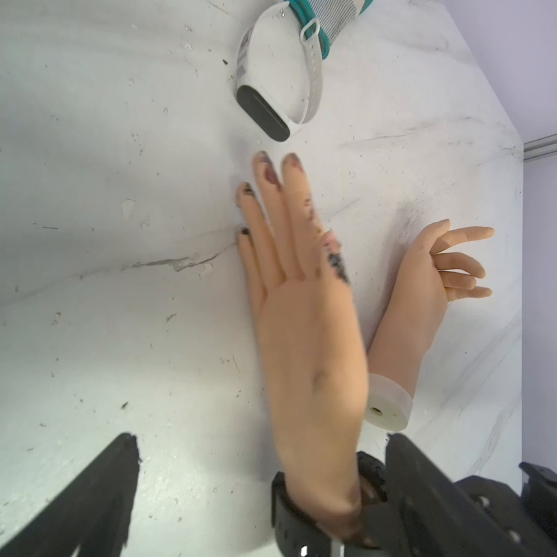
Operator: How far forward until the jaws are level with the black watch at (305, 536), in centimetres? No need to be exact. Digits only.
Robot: 2
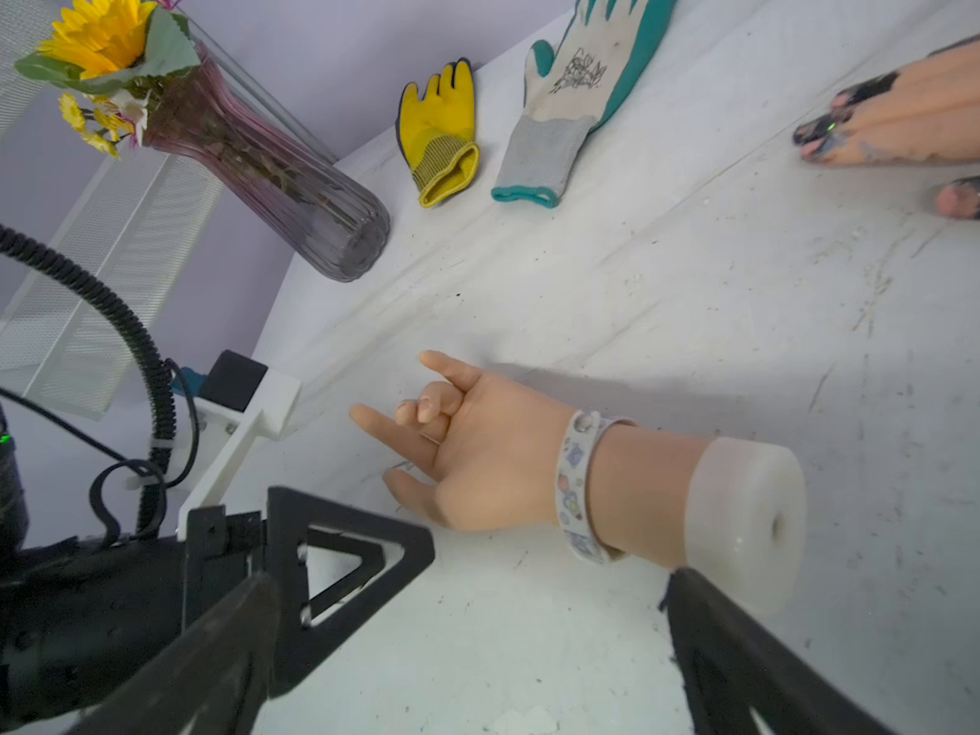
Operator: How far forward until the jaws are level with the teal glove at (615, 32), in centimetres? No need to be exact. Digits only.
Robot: 34
